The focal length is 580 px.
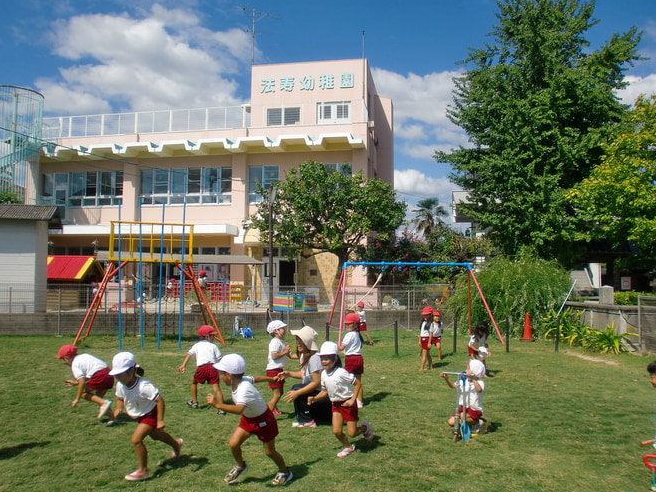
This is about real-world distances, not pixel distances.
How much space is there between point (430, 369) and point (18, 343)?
12281 millimetres

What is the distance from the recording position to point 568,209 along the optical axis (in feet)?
79.1

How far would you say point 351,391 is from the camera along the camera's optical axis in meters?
6.94

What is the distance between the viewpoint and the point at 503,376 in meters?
12.2

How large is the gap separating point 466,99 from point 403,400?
18.3m

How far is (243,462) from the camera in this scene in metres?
6.06

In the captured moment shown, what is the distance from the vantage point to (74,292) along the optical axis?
20.1 m

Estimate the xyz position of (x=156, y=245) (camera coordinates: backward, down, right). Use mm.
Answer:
(-33092, -29, -9872)

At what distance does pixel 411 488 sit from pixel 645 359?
10.8m

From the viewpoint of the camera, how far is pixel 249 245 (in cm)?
3122

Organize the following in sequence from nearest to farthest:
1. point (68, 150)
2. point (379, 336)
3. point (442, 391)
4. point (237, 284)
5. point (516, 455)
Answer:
point (516, 455)
point (442, 391)
point (379, 336)
point (237, 284)
point (68, 150)

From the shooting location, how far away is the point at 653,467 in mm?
4901

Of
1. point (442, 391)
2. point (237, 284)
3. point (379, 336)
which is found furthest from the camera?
point (237, 284)

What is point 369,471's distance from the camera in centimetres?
632

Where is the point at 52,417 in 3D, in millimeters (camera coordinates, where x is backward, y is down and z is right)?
(-8669, 2579, -4144)

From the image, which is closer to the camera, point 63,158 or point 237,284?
point 237,284

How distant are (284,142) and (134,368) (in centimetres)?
2561

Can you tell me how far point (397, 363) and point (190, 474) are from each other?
830 centimetres

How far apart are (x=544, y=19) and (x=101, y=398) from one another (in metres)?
23.0

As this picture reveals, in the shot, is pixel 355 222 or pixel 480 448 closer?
pixel 480 448

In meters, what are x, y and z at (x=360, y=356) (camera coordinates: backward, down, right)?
(-9.36, 1.79, 0.53)

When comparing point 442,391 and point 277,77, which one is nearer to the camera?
point 442,391

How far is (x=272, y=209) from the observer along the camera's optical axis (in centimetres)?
2385
